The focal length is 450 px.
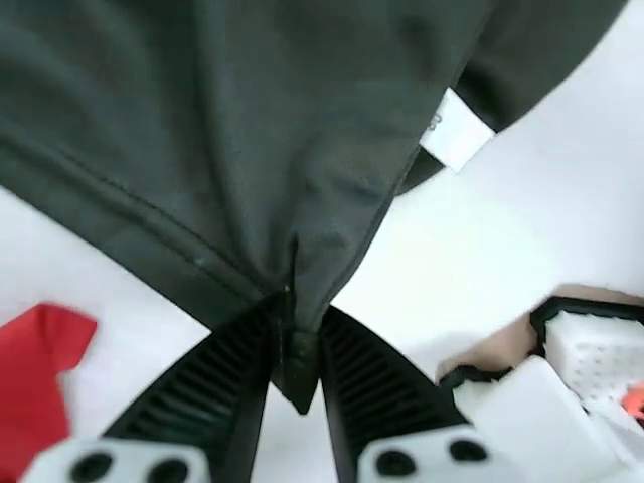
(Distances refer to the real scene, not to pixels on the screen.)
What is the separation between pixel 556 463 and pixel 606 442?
2.2cm

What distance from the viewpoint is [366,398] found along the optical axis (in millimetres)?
92

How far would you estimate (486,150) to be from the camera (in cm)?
16.7

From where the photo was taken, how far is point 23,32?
12.4cm

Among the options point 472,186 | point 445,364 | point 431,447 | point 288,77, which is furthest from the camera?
point 445,364

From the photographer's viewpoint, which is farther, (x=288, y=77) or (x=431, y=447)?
(x=288, y=77)

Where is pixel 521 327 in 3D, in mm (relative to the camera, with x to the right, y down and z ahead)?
(97, 41, 221)

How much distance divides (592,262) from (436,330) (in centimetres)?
7.5

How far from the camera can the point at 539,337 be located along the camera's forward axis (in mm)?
227

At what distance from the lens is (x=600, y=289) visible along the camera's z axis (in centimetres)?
21.3

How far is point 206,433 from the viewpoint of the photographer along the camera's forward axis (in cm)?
8.2

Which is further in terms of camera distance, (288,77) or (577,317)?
(577,317)

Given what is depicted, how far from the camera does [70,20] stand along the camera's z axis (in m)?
0.124

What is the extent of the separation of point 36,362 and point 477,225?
0.177 meters

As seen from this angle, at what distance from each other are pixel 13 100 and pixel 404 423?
13.7cm

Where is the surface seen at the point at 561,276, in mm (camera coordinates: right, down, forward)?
(108, 15, 205)

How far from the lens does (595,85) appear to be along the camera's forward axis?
6.38 inches
